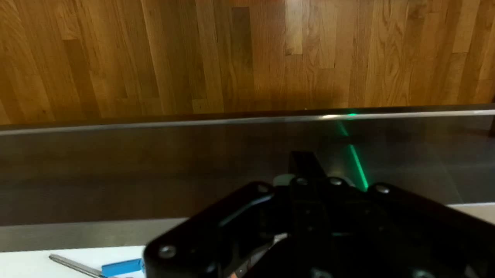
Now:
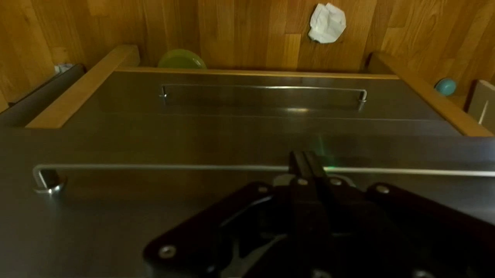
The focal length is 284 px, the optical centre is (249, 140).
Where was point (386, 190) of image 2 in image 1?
on the gripper
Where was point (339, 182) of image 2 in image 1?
on the gripper
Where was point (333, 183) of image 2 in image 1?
on the gripper
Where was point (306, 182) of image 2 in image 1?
on the gripper
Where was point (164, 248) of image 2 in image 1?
on the gripper
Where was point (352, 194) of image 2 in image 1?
on the gripper
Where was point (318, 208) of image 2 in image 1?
on the gripper
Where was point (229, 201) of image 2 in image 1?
on the gripper
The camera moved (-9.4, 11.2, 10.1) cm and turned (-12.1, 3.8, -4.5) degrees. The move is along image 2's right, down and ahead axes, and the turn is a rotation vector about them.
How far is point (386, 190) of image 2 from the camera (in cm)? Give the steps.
Match in image 1: it moves with the camera, so can't triangulate
Depth by eye ≈ 11.7 cm
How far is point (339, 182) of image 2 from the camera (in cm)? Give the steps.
Match in image 1: it moves with the camera, so can't triangulate
Depth by eye ≈ 12.8 cm
